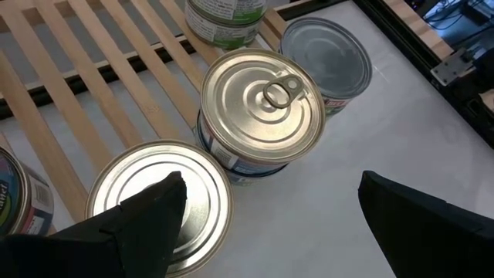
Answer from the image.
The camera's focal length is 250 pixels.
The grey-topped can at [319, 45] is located 16.2 cm from the end effector's fingertips.
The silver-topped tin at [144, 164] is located 9.2 cm from the end effector's fingertips.
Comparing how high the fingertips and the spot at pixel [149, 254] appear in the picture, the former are higher.
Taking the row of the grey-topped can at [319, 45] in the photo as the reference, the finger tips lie below it.
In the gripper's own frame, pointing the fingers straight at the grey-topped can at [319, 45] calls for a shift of 5.2 cm to the right and 6.0 cm up.
